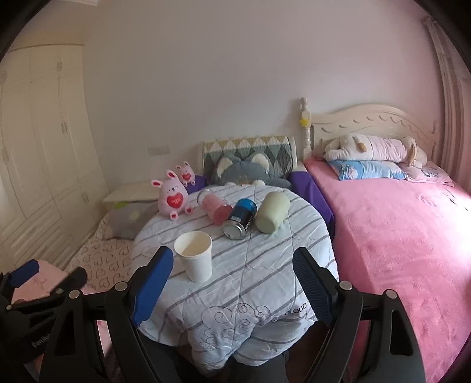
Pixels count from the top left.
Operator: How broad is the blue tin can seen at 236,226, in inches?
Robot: 2.3
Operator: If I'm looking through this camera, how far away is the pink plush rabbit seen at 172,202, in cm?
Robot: 58.2
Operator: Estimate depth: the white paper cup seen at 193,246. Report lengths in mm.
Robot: 336
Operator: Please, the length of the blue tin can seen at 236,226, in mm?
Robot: 124
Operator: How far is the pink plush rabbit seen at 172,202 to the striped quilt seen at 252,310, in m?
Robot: 0.424
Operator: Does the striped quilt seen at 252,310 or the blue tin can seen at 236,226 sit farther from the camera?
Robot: blue tin can
